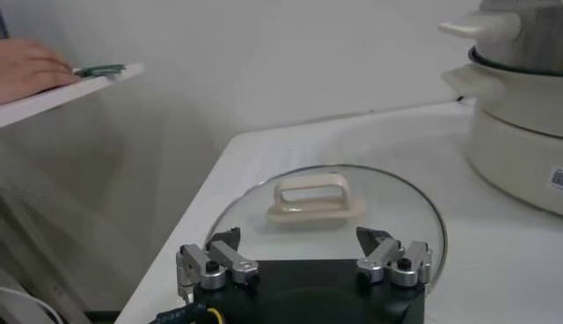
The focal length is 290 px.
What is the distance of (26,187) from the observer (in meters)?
0.856

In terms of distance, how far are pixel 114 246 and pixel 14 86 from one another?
0.717 m

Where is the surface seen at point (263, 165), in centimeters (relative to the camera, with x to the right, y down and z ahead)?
(-3.8, 0.2, 52.9)

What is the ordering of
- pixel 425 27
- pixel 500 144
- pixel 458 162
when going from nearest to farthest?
pixel 500 144 → pixel 458 162 → pixel 425 27

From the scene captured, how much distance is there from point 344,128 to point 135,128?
51.4 cm

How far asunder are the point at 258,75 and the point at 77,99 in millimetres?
455

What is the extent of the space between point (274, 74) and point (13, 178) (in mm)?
842

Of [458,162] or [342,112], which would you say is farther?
[342,112]

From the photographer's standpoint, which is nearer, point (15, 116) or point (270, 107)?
point (15, 116)

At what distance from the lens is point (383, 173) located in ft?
1.388

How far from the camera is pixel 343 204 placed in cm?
33.1

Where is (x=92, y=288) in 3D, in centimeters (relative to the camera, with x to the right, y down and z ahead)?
(-72.5, 46.7, 108.3)

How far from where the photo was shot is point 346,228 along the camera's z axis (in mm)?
344

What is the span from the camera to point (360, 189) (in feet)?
1.319

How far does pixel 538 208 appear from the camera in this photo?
312 millimetres

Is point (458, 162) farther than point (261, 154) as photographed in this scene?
No

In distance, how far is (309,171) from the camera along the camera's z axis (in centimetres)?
47.1

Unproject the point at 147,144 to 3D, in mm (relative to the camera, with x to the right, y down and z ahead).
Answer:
(-354, -51, 744)

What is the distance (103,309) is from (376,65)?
1.325 m

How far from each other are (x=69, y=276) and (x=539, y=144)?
1375mm

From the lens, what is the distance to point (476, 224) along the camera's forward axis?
310 mm

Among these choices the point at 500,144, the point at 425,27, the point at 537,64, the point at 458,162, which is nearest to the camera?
the point at 537,64

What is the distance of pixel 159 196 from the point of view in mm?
825
